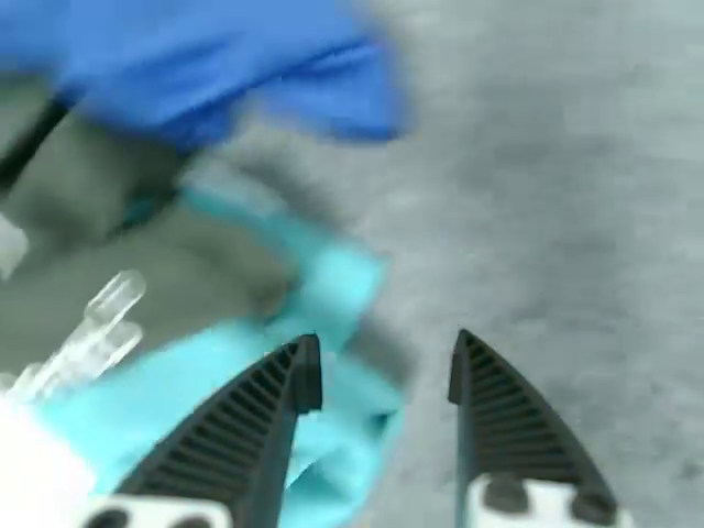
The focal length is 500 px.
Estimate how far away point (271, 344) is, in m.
0.201
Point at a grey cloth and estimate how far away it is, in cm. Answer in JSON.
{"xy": [111, 220], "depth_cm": 19.0}
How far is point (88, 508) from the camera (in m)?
0.073
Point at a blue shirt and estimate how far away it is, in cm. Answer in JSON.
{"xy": [221, 66], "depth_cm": 20.4}
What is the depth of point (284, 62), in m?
0.208
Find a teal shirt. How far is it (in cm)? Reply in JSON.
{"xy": [331, 286], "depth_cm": 24.8}
